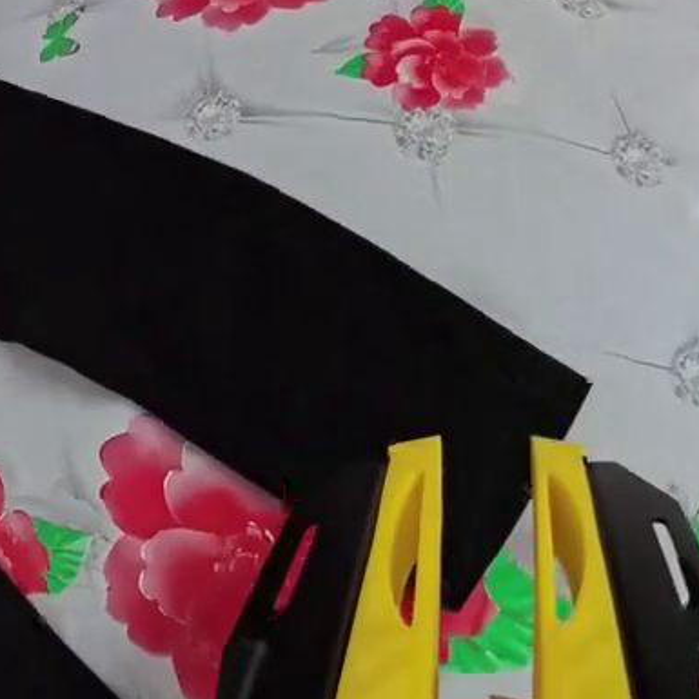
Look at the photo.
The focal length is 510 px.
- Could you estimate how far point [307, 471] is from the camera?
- Roughly 35.2 centimeters from the viewpoint.
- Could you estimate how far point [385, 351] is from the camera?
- Roughly 36.0 centimeters from the viewpoint.
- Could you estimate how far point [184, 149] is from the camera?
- Roughly 41.3 centimeters from the viewpoint.
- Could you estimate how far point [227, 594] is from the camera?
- Roughly 35.1 centimeters from the viewpoint.
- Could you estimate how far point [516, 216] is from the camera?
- Roughly 36.7 centimeters from the viewpoint.
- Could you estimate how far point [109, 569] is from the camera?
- Roughly 36.7 centimeters from the viewpoint.
